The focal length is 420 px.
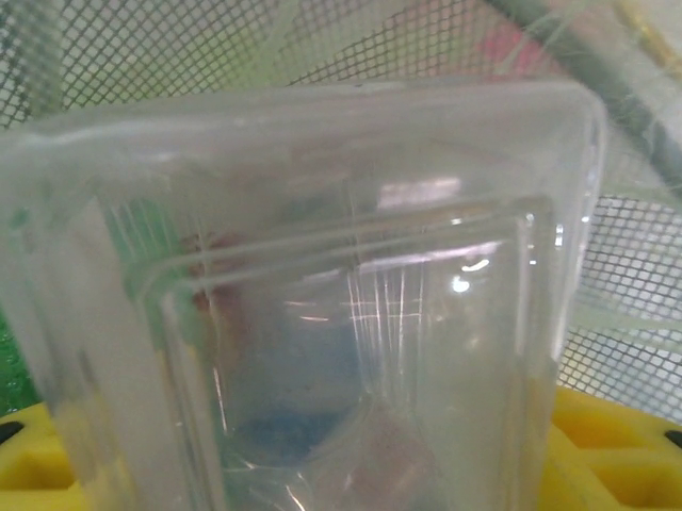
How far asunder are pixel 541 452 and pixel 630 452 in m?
0.012

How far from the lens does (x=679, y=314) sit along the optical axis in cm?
50.1

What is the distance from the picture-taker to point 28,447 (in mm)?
59

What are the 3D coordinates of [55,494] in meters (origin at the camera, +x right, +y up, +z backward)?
(-0.036, -0.030, -0.052)

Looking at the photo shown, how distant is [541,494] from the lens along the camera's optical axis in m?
0.059

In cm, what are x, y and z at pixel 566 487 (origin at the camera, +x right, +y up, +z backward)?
(2.9, -3.0, -5.3)

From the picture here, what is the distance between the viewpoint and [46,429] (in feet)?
0.212

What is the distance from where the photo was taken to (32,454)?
58 millimetres

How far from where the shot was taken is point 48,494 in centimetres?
5.2

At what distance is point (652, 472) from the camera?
0.057 meters

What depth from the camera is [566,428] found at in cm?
7.3

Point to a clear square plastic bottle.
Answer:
(341,299)
